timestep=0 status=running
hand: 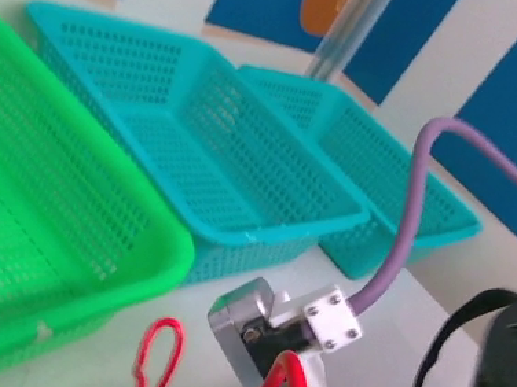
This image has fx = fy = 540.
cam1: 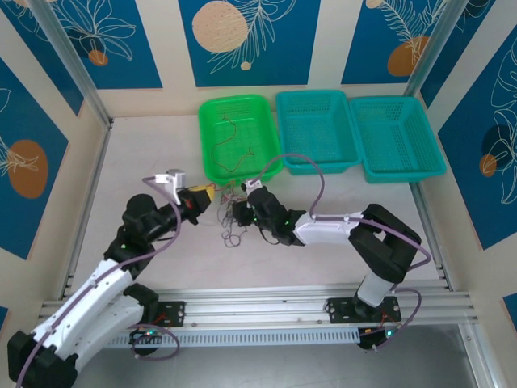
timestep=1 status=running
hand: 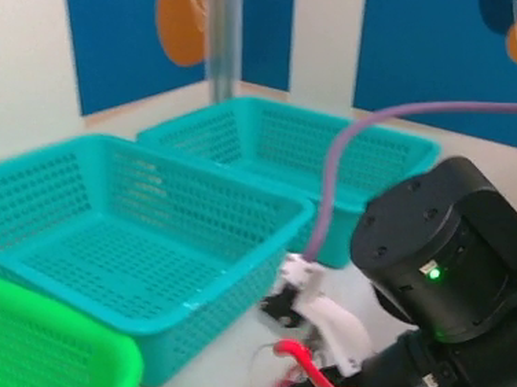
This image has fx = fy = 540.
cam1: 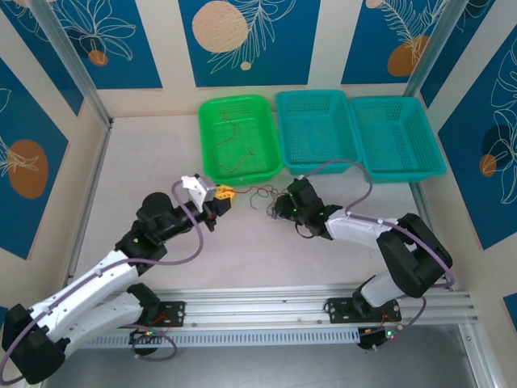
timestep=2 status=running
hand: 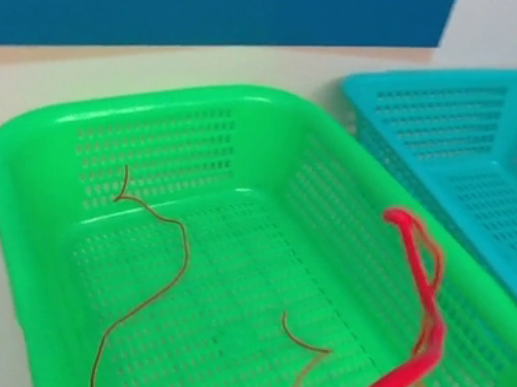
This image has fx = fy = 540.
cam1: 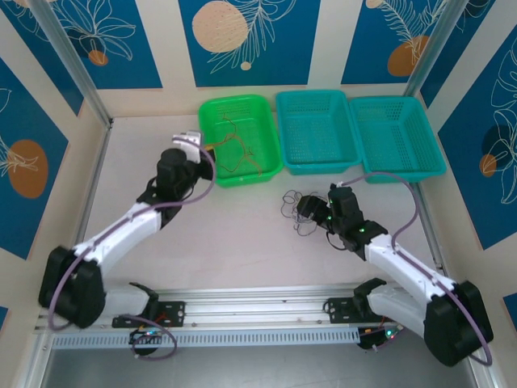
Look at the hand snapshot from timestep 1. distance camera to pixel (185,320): 40.1 cm.
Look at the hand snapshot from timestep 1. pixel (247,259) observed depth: 46.5 cm.
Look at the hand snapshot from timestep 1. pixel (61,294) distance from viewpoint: 41.8 cm.
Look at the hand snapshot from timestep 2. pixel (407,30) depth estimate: 51.0 cm.
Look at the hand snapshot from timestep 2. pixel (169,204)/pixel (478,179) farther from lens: Pixel (478,179).
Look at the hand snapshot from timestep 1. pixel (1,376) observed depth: 44.9 cm.
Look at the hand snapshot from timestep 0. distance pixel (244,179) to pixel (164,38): 19.8 cm.
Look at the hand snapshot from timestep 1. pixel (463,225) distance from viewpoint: 21.7 cm.
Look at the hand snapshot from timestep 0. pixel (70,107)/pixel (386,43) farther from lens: Pixel (386,43).
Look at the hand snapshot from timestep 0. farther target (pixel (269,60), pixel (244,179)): Pixel (269,60).
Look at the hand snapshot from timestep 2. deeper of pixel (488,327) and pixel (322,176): Pixel (322,176).
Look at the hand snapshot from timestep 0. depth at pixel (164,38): 68.3 cm.
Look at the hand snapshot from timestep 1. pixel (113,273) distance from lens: 61.2 cm.
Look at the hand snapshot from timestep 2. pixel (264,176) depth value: 49.5 cm.
